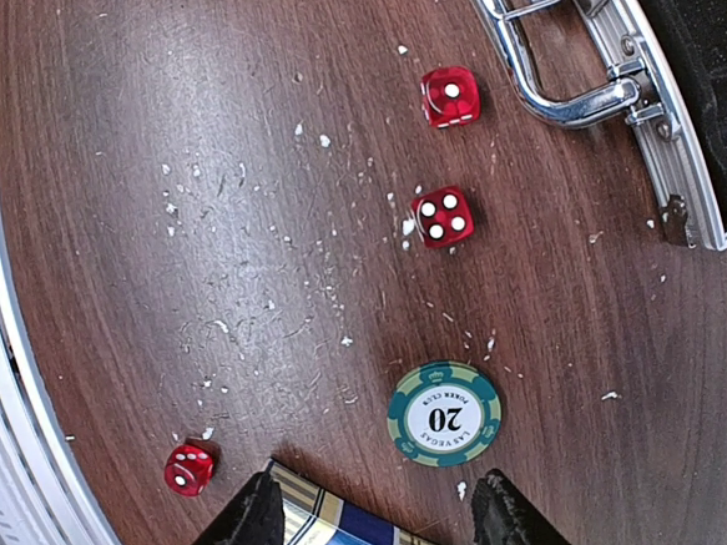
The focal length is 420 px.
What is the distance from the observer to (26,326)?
15.9cm

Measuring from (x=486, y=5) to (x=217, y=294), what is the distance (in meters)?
0.136

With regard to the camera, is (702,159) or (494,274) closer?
(702,159)

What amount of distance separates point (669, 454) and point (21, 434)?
0.323 m

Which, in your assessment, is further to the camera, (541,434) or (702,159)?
(541,434)

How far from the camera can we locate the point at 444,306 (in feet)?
0.462

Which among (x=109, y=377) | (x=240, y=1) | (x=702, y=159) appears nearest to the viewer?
(x=702, y=159)

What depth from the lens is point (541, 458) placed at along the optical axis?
0.145 m

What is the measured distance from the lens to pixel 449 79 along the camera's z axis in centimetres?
11.7

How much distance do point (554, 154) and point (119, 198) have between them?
16.3cm

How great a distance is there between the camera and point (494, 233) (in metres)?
0.136

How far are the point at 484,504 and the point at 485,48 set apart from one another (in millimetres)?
139

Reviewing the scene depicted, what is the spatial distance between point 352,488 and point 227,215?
0.375 feet

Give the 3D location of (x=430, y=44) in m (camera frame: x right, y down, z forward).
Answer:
(0.023, -0.078, 0.130)

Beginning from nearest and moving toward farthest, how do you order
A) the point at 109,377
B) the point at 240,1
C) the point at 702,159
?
1. the point at 702,159
2. the point at 240,1
3. the point at 109,377

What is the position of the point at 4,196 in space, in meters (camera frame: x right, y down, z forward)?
(-0.175, -0.036, 0.152)

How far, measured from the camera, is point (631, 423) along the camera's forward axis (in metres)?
0.140

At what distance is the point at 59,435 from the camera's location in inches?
6.49

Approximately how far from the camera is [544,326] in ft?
0.455

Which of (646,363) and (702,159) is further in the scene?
(646,363)

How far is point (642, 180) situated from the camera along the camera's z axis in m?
0.129

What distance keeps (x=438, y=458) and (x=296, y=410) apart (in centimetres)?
5.5

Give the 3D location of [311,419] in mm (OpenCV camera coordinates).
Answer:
(-20, 55, 150)
